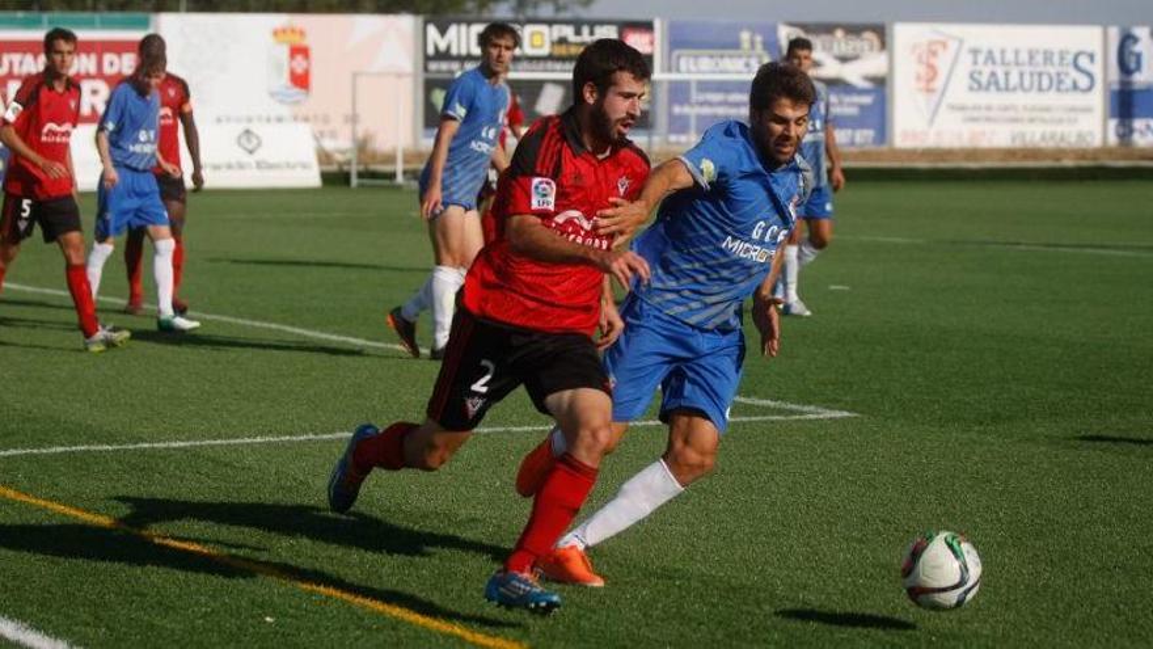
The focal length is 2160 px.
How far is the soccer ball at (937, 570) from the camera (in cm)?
689.8
